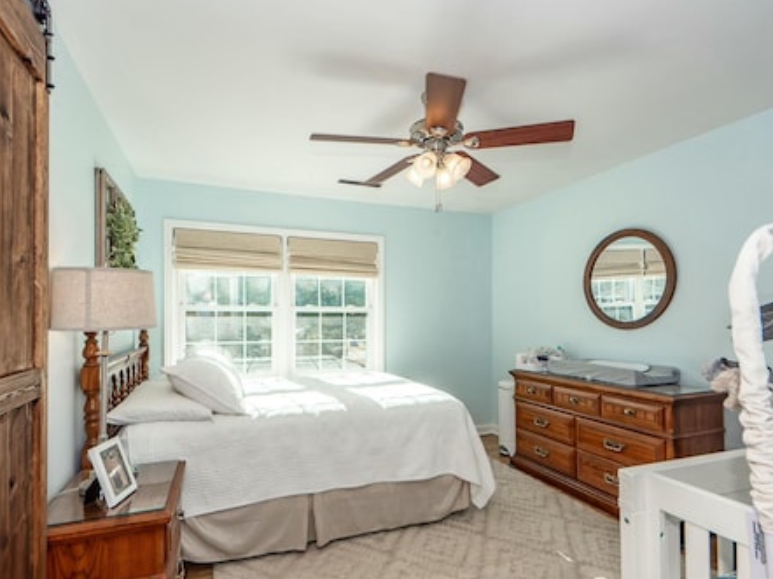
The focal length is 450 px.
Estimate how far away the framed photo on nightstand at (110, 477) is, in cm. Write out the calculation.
Opposite edges: (102, 442), (124, 500)
Actual span ≈ 23.6 cm
Span in pixels = √((124 - 102)² + (500 - 442)²) = 62 px
Depth = focal length × actual span / span in pixels = 450 × 23.6 / 62 = 171.3 cm
